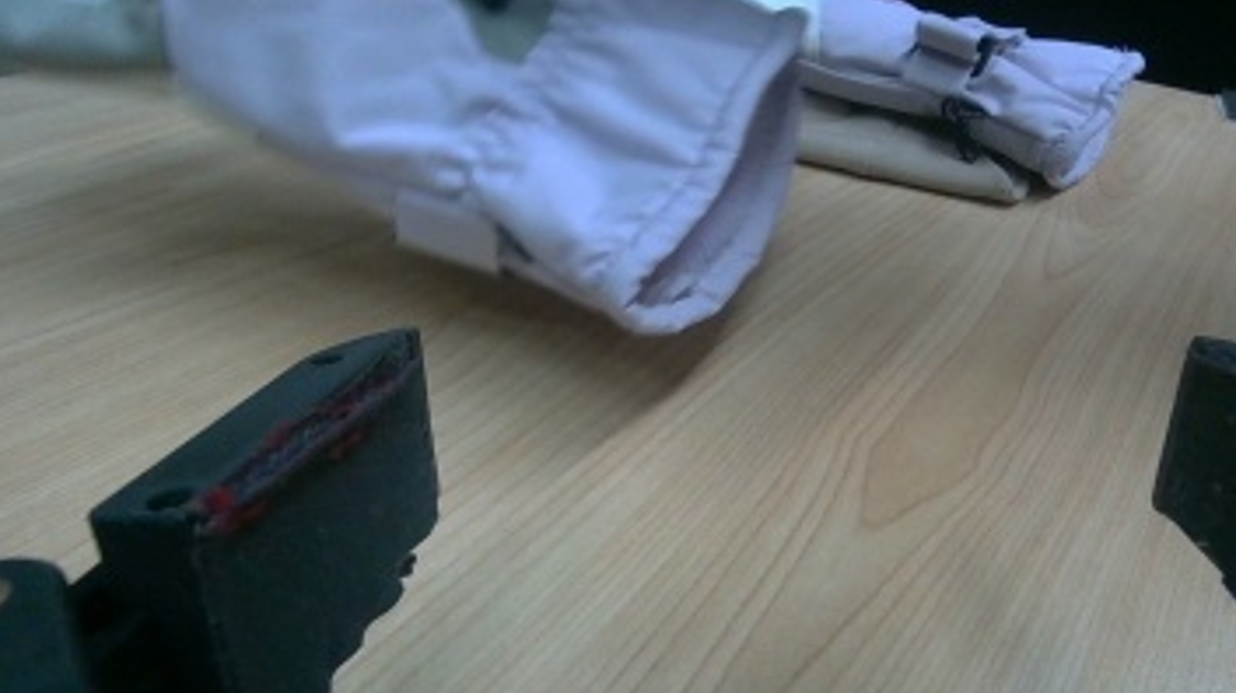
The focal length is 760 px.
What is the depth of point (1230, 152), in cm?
33.9
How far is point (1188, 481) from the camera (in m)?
0.086
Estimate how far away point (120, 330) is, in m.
0.212
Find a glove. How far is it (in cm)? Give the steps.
Position in the image: (561, 134)
Endpoints: (170, 45), (785, 185)
Apparent span = sqrt((785 - 170)^2 + (185 - 45)^2) = 631 px
Real span ≈ 16.2 cm
Depth = focal length * real span / apparent span = 760 * 16.2 / 631 = 19.5 cm
